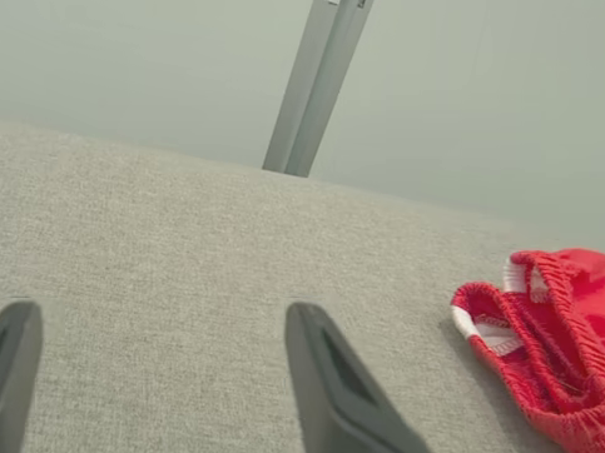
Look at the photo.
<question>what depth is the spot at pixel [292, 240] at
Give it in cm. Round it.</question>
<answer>37 centimetres.</answer>
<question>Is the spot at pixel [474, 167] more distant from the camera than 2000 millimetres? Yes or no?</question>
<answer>No.</answer>
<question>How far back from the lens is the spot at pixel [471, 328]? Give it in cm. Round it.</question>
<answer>32 centimetres.</answer>
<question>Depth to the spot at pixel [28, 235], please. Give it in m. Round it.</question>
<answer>0.29 metres.</answer>
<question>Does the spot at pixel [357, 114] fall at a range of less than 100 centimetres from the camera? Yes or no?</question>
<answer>Yes.</answer>
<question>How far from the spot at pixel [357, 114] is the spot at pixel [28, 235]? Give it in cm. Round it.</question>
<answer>50 centimetres.</answer>
